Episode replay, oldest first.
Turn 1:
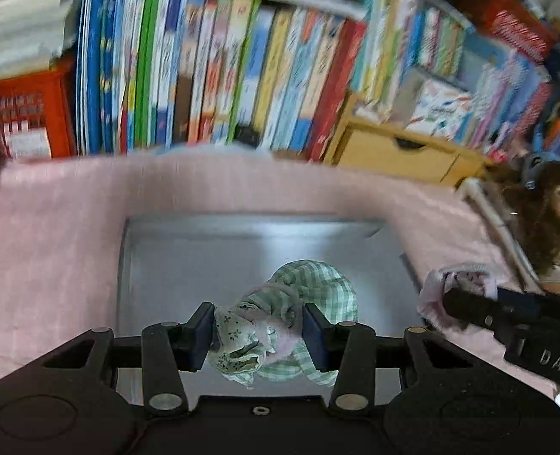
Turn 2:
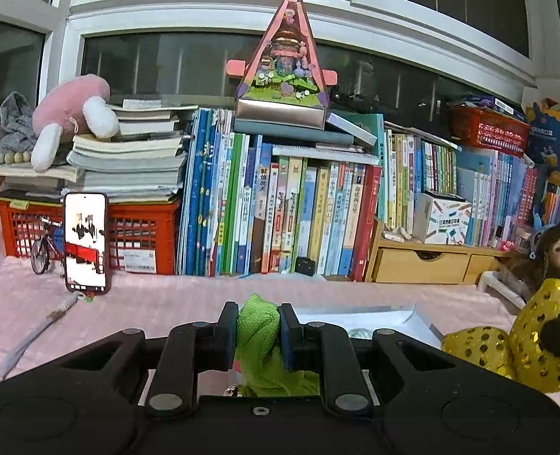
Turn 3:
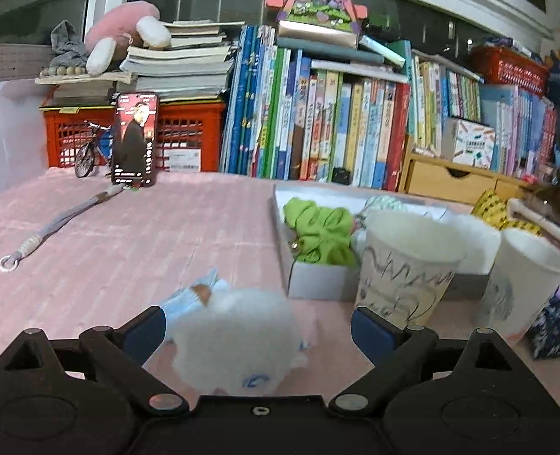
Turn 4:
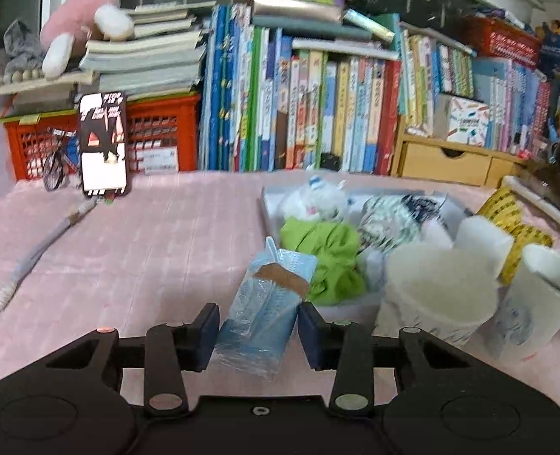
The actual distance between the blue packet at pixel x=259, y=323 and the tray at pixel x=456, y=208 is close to 40.4 centimeters.
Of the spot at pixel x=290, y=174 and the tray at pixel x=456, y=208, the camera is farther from the spot at pixel x=290, y=174.
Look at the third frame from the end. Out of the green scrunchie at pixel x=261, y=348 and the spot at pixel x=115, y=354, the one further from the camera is the green scrunchie at pixel x=261, y=348.
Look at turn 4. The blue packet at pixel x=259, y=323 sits 14.3 centimeters from the camera.
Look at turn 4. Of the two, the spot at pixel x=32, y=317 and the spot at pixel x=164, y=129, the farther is the spot at pixel x=164, y=129.
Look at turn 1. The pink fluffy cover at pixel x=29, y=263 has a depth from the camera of 24.0 centimeters.
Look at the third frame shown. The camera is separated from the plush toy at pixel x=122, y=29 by 44.5 centimeters.
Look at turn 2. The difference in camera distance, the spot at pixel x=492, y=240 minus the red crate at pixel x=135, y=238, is 14.7 centimeters.
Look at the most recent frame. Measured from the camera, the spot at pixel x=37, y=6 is 41.8 centimeters away.
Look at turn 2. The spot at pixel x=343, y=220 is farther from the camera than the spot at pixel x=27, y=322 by 28.8 centimeters.
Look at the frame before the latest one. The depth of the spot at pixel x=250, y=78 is 52.4 centimeters.
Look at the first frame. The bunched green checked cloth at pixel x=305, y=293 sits 16.0 centimeters from the camera.
